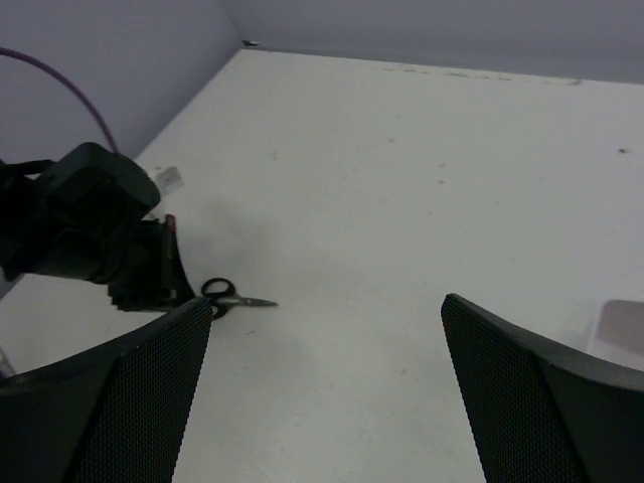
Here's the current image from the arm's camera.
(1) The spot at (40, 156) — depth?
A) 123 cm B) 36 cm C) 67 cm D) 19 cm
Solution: C)
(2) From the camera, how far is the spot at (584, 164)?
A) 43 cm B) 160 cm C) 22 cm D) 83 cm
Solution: A)
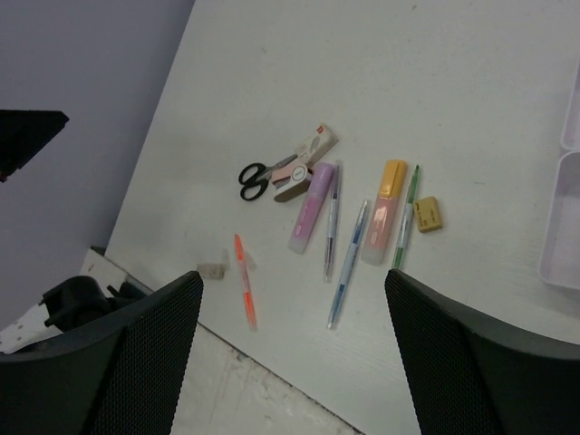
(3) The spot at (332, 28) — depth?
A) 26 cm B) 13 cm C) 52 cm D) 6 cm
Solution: C)
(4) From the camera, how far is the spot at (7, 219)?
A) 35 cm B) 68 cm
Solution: B)
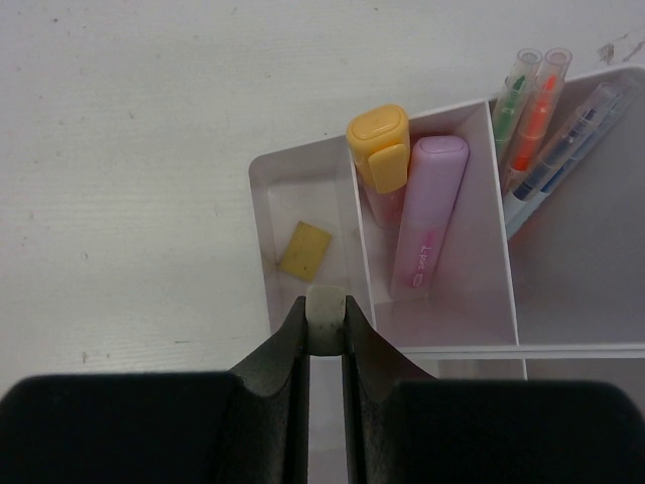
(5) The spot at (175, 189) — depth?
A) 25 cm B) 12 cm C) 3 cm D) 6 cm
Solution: A)
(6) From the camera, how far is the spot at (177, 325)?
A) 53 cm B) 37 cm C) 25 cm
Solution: C)
